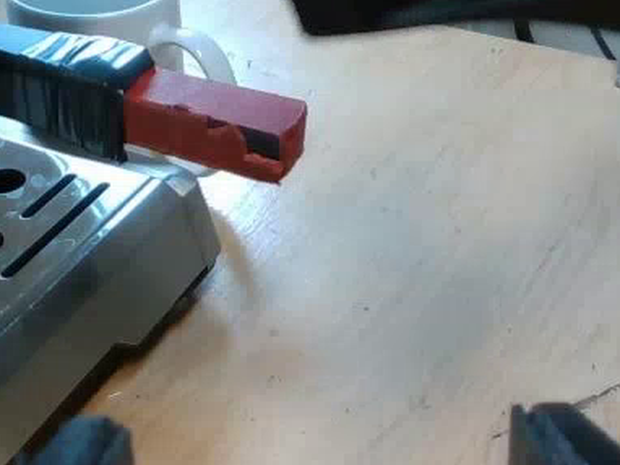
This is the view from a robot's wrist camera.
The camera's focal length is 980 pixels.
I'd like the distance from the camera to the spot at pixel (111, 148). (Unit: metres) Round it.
0.27 metres.
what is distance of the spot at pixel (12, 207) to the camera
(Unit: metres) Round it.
0.38 metres.
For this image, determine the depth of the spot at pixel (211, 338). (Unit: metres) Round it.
0.41 metres.
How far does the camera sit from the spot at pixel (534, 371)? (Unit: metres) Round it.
0.40 metres.
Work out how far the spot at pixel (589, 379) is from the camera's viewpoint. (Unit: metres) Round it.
0.40 metres.
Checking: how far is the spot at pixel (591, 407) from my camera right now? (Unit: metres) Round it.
0.38 metres.
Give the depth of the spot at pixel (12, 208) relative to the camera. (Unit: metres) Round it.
0.38 metres.
